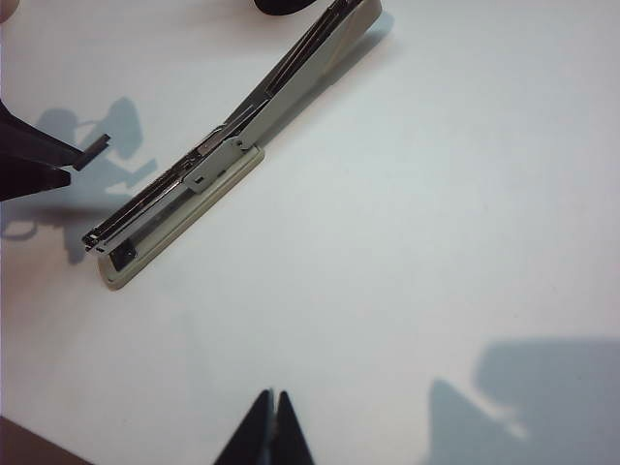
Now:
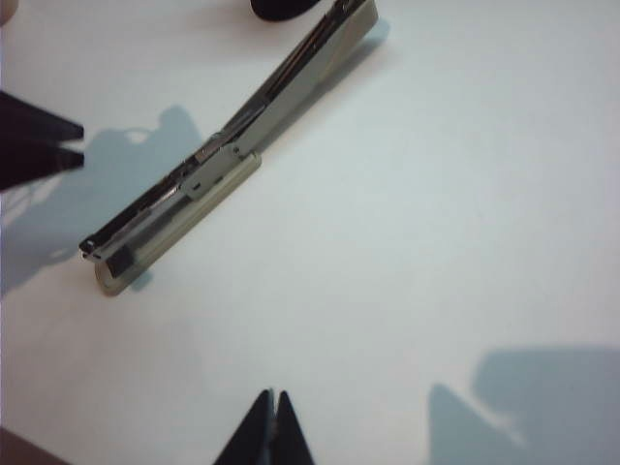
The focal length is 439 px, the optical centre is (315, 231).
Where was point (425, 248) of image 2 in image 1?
[427, 242]
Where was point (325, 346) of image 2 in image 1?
[326, 339]
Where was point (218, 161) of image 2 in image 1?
[220, 154]
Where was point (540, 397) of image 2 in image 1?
[541, 391]
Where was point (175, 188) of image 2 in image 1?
[178, 181]
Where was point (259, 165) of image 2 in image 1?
[262, 158]
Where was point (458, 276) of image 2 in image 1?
[460, 270]
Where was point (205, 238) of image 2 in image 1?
[208, 232]
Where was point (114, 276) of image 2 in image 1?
[117, 270]
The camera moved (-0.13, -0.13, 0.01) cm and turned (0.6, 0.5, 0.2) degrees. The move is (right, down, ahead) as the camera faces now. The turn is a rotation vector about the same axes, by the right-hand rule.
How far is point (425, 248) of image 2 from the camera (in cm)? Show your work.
Match in image 1: (427, 242)
Lens distortion: small
With the camera's turn undone = (427, 242) rotated by (-0.6, -0.5, -0.2) degrees = (423, 246)
Parallax in x = 423 - 425 = -2 px, too small to triangulate
Depth ≈ 26.6 cm
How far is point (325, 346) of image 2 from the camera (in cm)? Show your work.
Match in image 1: (326, 339)
Lens distortion: small
With the camera's turn undone = (326, 339) rotated by (-0.6, -0.5, -0.2) degrees = (323, 344)
Parallax in x = 323 - 325 = -2 px, too small to triangulate
Depth ≈ 26.7 cm
